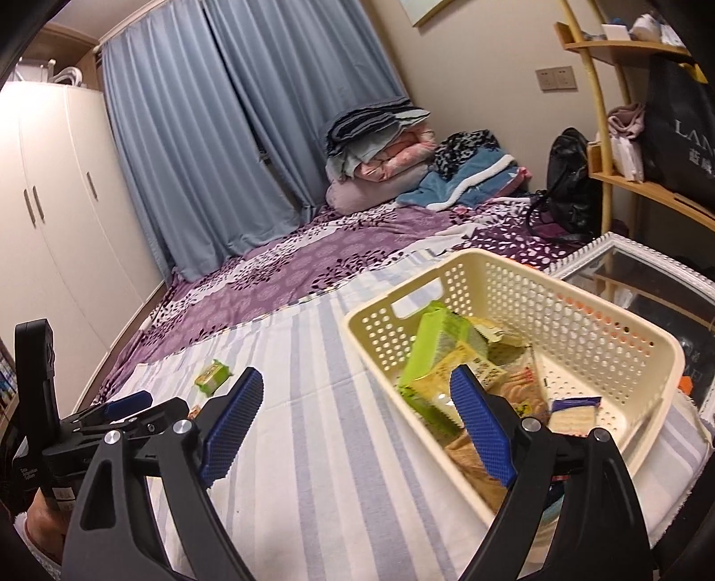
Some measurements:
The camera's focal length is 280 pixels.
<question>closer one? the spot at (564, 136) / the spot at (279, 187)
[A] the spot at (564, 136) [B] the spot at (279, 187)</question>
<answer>[A]</answer>
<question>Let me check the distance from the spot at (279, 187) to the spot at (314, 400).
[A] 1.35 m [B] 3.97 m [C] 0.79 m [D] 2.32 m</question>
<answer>[A]</answer>
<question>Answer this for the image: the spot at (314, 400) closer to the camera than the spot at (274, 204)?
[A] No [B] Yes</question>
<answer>[B]</answer>
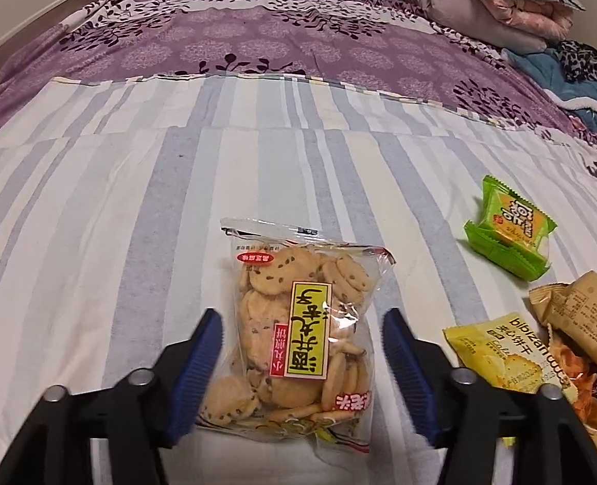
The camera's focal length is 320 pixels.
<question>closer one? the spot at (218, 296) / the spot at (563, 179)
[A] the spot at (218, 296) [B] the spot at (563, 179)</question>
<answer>[A]</answer>
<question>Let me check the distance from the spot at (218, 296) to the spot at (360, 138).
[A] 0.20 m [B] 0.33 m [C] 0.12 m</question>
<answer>[A]</answer>
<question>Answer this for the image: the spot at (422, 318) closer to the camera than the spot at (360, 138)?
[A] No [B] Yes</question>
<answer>[B]</answer>
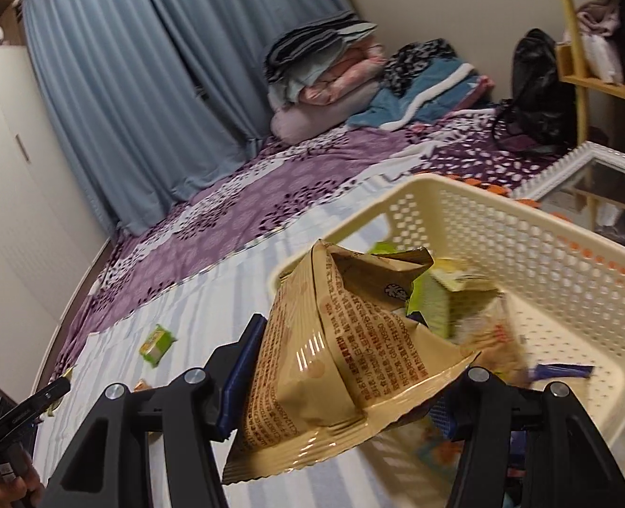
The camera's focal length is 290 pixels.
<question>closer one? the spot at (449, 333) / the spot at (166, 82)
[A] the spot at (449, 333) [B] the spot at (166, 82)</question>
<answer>[A]</answer>
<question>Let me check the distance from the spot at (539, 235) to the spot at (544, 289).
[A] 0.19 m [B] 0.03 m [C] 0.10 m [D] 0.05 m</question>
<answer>[D]</answer>
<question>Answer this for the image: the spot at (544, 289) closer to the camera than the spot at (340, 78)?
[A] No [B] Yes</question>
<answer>[B]</answer>
